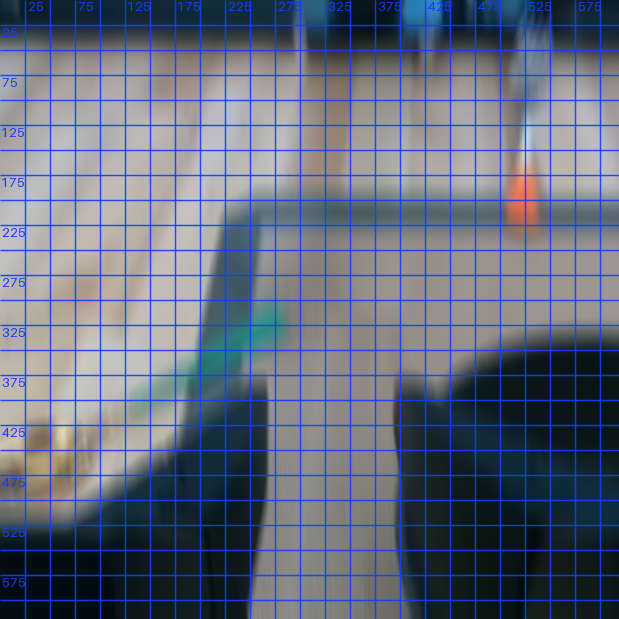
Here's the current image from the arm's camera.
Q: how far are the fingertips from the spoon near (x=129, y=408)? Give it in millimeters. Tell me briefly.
Measured at the fingertips, my distance to the spoon near (x=129, y=408) is 200 mm.
